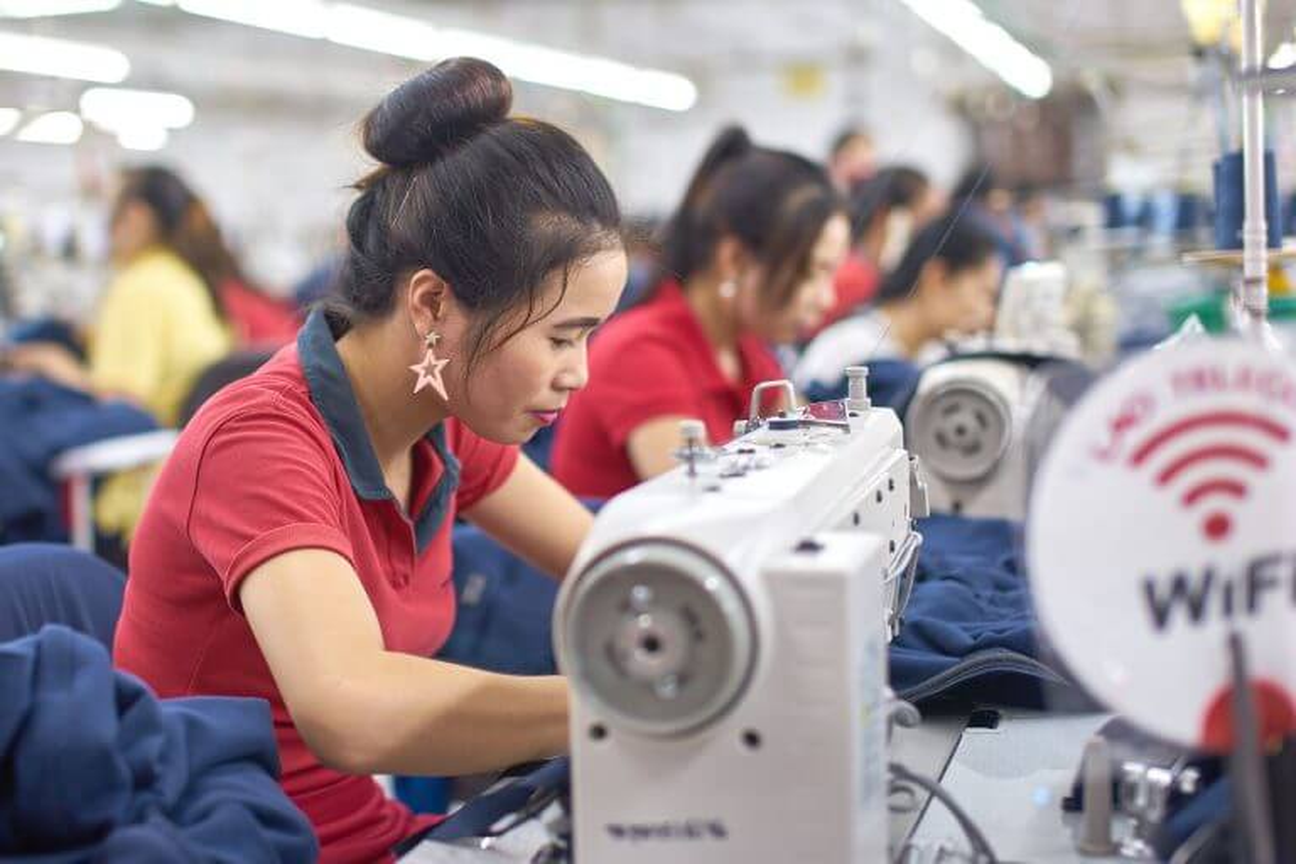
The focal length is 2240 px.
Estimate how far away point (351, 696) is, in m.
1.651
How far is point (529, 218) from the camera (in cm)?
185.8
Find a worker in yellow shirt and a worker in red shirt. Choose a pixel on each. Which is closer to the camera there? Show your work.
Worker in yellow shirt: pixel (147, 316), depth: about 436.3 cm
Worker in red shirt: pixel (707, 314), depth: about 297.9 cm
Comparison: 297.9 < 436.3
Answer: worker in red shirt
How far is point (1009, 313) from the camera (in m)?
2.874
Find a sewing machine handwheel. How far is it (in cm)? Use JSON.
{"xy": [657, 638], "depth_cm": 141.1}
